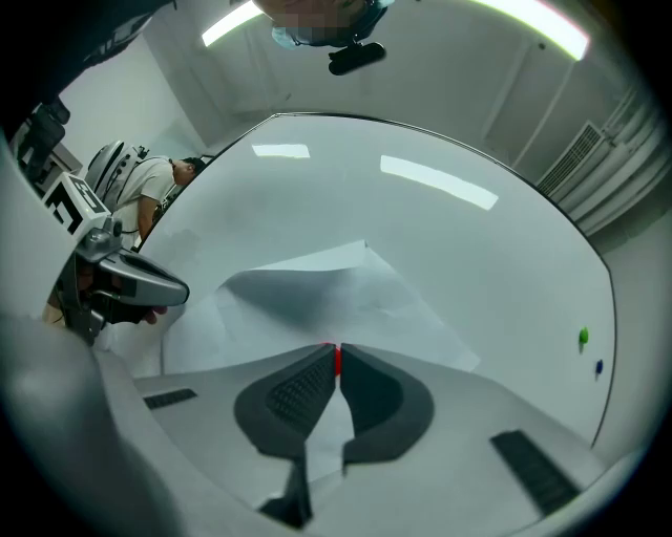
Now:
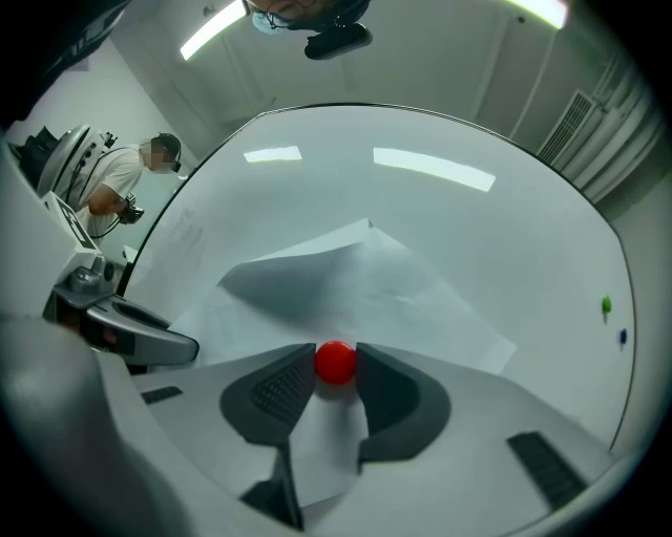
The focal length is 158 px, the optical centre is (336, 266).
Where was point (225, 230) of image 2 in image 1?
[231, 232]
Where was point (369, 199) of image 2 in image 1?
[366, 218]
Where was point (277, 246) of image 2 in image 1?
[280, 255]
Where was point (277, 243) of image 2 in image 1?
[280, 252]
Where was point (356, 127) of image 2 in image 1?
[363, 141]
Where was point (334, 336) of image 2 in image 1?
[324, 340]
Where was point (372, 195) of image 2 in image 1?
[370, 215]
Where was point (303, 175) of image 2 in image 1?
[309, 187]
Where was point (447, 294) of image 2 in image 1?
[427, 312]
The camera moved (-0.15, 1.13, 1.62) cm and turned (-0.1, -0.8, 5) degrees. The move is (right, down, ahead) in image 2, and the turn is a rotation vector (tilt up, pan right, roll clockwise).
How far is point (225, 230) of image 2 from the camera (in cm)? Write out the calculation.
Match in image 1: (231, 232)
Lens distortion: too large to triangulate
Depth by eye: about 16.4 cm
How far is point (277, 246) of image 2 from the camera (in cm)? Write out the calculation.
Match in image 1: (280, 255)
Lens distortion: small
With the camera's turn undone = (280, 255) rotated by (0.1, 0.8, -5) degrees = (282, 260)
Parallax in y = 260 - 246 = 14 px
Pixels from centre = 260 - 266 = -6 px
Depth = (focal length * move down - pixels from centre * move ahead) / parallax = (158 * 1.13 - (-6) * 1.62) / 14 = (178.54 - (-9.72)) / 14 = 188.26 / 14 = 13.4 cm
